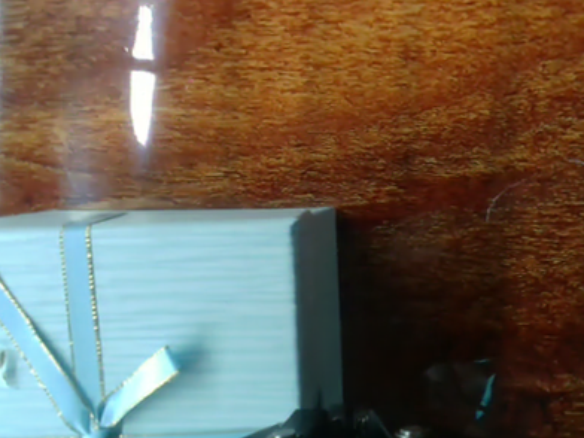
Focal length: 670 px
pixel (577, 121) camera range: 9.9 inches
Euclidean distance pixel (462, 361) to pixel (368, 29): 5.7 inches
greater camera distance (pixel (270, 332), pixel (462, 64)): pixel (462, 64)
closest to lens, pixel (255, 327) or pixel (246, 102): pixel (255, 327)
